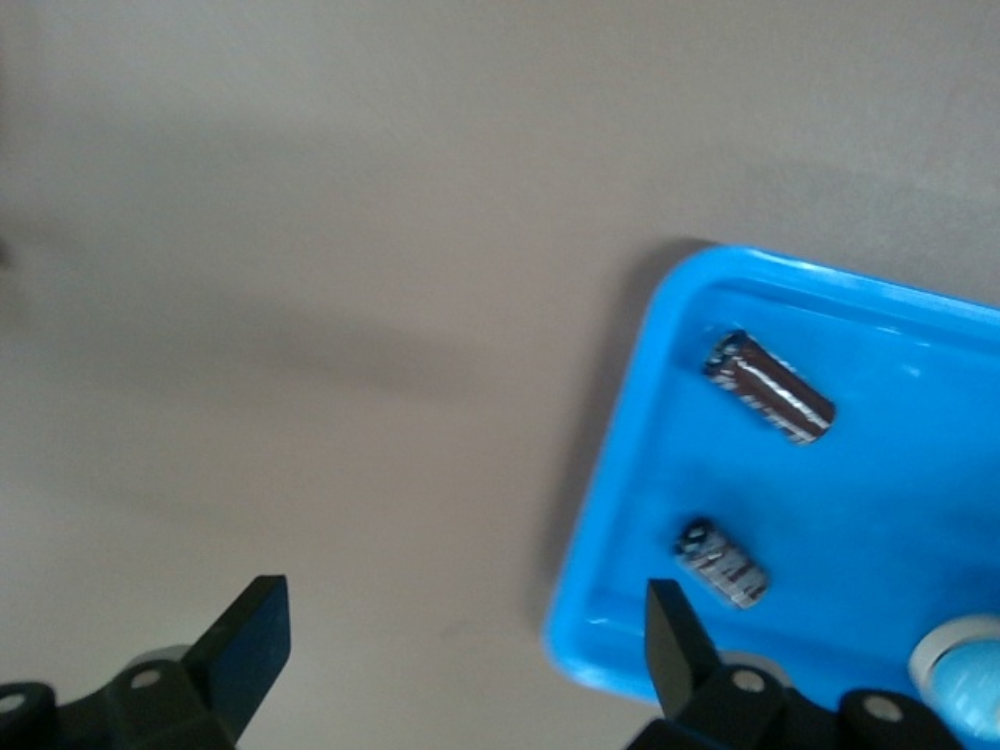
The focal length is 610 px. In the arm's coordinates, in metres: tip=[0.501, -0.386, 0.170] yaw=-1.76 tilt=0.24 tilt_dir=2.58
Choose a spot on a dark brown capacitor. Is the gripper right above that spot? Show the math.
Dark brown capacitor: pixel (769, 386)
Spot straight below the gripper: (514, 395)
Gap right in the picture ≈ 0.124 m
Gap up in the picture ≈ 0.016 m
Picture right, in the arm's axes = (cos(yaw), sin(yaw)) = (cos(-1.76), sin(-1.76)) = (-0.188, -0.982)
Picture up, in the arm's axes = (-sin(yaw), cos(yaw)) = (0.982, -0.188)
Move = gap right × picture right + gap up × picture up = 0.124 × (-0.188, -0.982) + 0.016 × (0.982, -0.188) = (-0.008, -0.125) m
Target = tip + move = (0.501, -0.386) + (-0.008, -0.125) = (0.493, -0.511) m
Length of the move = √((-0.008)² + (-0.125)²) = 0.125 m
Lined up (within 0.02 m)? 0.125 ≥ 0.02, so no
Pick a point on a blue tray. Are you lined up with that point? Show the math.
Blue tray: pixel (869, 522)
Spot straight below the gripper: (514, 395)
Gap right in the picture ≈ 0.198 m
Gap up in the picture ≈ -0.073 m
Picture right, in the arm's axes = (cos(yaw), sin(yaw)) = (cos(-1.76), sin(-1.76)) = (-0.188, -0.982)
Picture up, in the arm's axes = (-sin(yaw), cos(yaw)) = (0.982, -0.188)
Move = gap right × picture right + gap up × picture up = 0.198 × (-0.188, -0.982) + (-0.073) × (0.982, -0.188) = (-0.109, -0.181) m
Target = tip + move = (0.501, -0.386) + (-0.109, -0.181) = (0.392, -0.567) m
Length of the move = √((-0.109)² + (-0.181)²) = 0.211 m
Lined up (within 0.02 m)? 0.211 ≥ 0.02, so no
